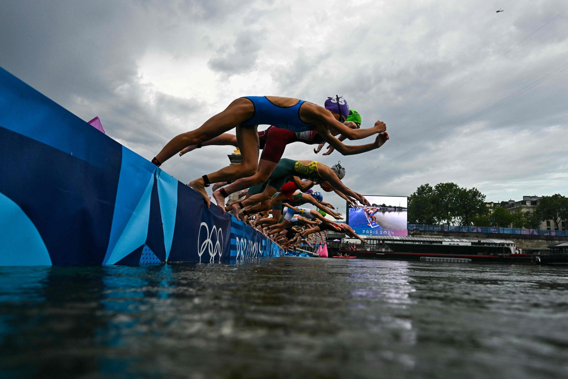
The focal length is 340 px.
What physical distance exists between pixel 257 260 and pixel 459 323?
5.82 metres

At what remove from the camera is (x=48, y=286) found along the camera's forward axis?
1.03 m

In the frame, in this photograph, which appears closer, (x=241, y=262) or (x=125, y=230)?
(x=125, y=230)

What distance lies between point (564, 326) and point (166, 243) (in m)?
3.14

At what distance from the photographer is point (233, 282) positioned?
1345 mm

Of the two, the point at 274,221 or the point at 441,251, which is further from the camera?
the point at 441,251

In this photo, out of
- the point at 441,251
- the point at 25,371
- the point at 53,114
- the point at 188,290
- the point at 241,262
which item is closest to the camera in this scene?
the point at 25,371

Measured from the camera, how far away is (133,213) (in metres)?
2.72

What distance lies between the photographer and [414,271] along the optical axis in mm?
3184

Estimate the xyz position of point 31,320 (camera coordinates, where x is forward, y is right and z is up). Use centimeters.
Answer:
(57, -43, -22)

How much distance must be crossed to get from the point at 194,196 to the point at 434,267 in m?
3.25

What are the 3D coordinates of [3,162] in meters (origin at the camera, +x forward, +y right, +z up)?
(1.67, -1.40, 0.14)

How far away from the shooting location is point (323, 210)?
12898 mm

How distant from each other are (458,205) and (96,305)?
6355 centimetres

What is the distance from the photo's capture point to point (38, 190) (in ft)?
6.09

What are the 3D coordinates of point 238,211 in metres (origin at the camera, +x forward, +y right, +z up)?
(5.76, -0.78, -0.38)

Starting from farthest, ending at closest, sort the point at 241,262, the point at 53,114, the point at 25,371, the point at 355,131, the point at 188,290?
the point at 241,262, the point at 355,131, the point at 53,114, the point at 188,290, the point at 25,371

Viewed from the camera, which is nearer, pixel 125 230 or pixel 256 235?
pixel 125 230

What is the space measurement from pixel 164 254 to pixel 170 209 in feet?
1.48

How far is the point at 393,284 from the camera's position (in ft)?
5.17

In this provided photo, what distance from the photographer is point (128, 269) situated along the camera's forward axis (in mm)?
1910

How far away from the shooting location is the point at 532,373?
0.41 meters

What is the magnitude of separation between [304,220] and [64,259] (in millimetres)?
12257
